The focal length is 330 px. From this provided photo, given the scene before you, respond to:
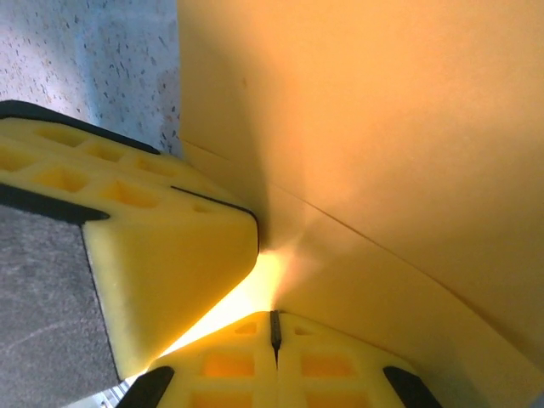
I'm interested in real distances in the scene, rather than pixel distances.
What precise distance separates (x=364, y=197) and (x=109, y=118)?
0.104 metres

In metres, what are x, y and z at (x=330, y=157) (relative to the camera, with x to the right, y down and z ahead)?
(0.011, -0.010, 0.065)

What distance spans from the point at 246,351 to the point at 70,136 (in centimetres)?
6.7

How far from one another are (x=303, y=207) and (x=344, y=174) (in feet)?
0.044

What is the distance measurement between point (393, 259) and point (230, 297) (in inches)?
2.36

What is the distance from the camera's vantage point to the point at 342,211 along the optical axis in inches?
2.66

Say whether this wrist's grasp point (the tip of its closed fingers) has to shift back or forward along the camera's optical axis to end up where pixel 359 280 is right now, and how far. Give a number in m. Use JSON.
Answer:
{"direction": "back", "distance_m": 0.023}

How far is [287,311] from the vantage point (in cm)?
8.9

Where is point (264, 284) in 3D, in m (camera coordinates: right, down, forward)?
(-0.002, 0.021, 0.092)

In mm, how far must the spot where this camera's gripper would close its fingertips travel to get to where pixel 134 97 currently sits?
85

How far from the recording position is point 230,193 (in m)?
0.089

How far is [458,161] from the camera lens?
0.050 metres

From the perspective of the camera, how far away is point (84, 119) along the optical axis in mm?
140

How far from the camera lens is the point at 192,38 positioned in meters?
0.080

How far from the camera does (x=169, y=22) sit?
8.4cm

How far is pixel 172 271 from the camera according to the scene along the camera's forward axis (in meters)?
0.063

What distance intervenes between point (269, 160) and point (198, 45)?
0.033 m

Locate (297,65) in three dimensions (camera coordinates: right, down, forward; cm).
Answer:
(0.5, -2.7, 6.3)

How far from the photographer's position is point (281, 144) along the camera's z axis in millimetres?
72

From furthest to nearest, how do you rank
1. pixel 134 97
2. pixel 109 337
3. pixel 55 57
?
pixel 55 57, pixel 134 97, pixel 109 337

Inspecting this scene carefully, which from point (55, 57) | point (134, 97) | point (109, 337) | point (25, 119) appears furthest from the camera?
point (55, 57)

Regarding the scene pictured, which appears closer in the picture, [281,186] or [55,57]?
[281,186]

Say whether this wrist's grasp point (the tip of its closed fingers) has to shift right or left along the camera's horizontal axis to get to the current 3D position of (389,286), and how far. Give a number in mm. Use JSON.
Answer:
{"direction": "right", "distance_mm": 21}

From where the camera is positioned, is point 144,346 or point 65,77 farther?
point 65,77

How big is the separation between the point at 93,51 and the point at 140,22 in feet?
0.114

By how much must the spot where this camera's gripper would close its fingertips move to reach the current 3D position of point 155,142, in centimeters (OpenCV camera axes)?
(-4.0, -5.6, 1.4)

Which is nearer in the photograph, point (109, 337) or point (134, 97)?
point (109, 337)
